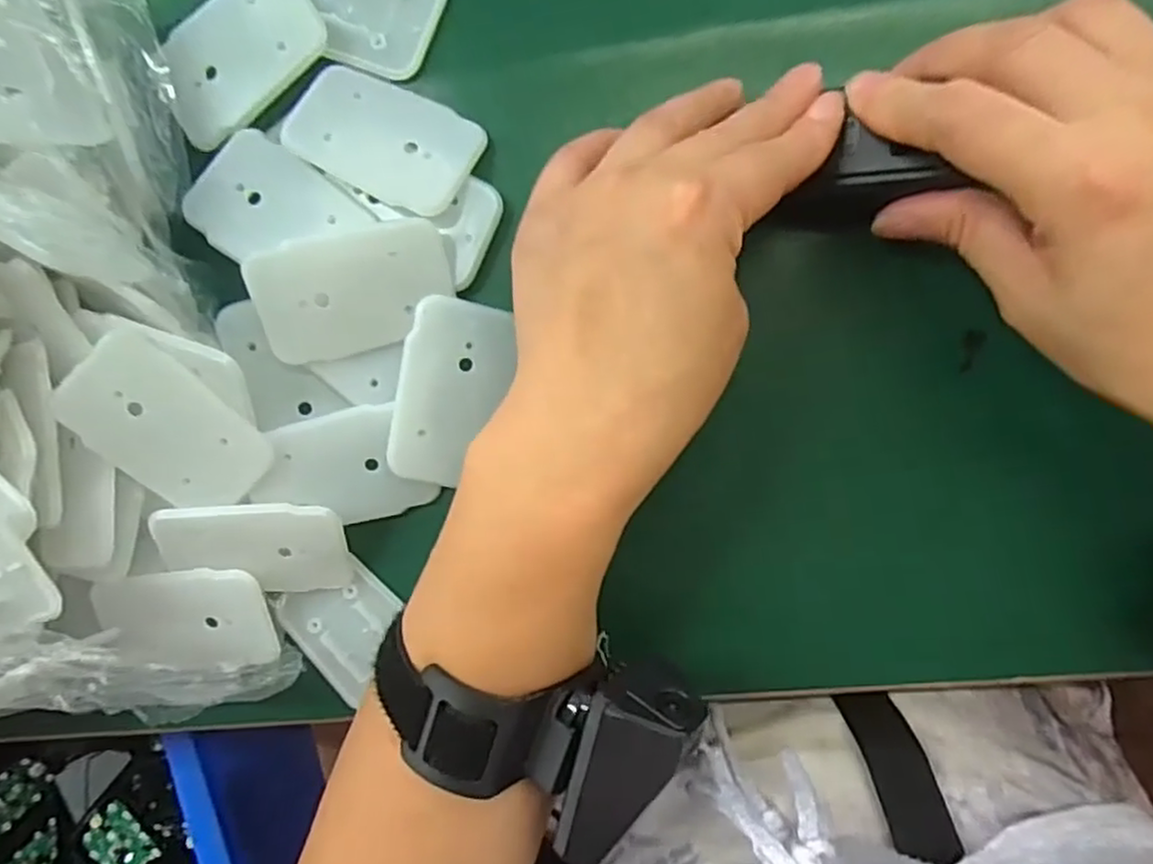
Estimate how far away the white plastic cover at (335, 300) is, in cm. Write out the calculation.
Edges: (256, 310), (450, 261)
Physical size ≈ 7.3 cm
Apparent size = √((450 - 256)² + (310 - 261)²) = 200 px
Focal length ≈ 700 px
Distance = focal length × physical size / apparent size = 700 × 7.3 / 200 = 25.6 cm
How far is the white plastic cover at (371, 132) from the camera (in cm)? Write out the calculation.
Edges: (303, 94), (466, 179)
Physical size ≈ 6.7 cm
Apparent size = √((466 - 303)² + (179 - 94)²) = 184 px
Distance = focal length × physical size / apparent size = 700 × 6.7 / 184 = 25.5 cm
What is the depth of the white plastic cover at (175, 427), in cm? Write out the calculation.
Edges: (82, 360), (243, 497)
Physical size ≈ 7.4 cm
Apparent size = √((243 - 82)² + (497 - 360)²) = 211 px
Distance = focal length × physical size / apparent size = 700 × 7.4 / 211 = 24.5 cm
